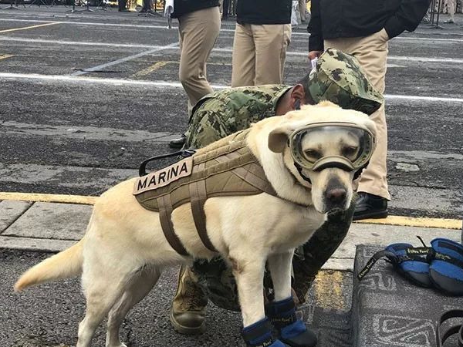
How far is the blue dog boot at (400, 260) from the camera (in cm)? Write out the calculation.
Edge pixels: (357, 274), (432, 283)
True span: about 31.1 cm
Span in the image = sqrt((432 - 357)^2 + (283 - 274)^2) = 76 px
Focal length: about 680 px
Depth = focal length * true span / span in the image = 680 * 31.1 / 76 = 278.3 cm
